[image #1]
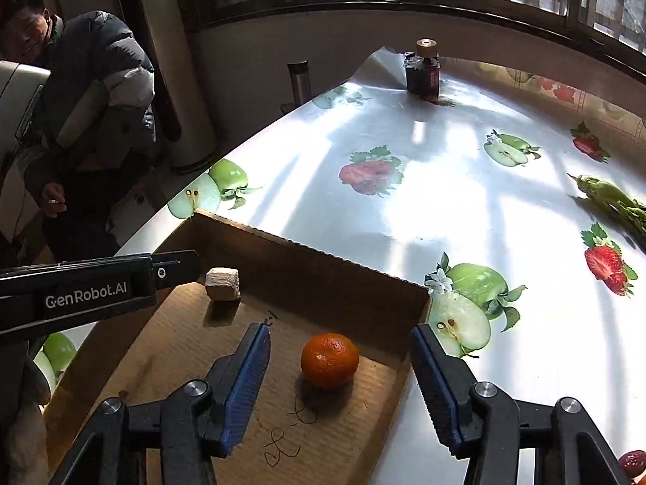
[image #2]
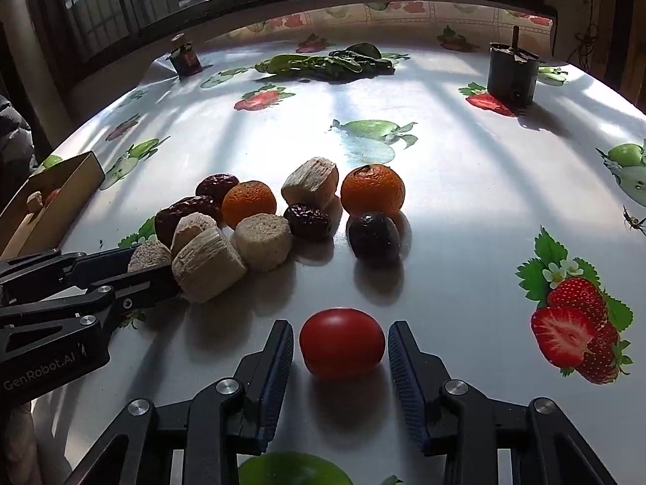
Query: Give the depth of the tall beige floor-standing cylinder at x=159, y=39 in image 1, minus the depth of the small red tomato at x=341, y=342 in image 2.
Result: 103.0 centimetres
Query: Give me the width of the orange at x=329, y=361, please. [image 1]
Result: 3.3 centimetres
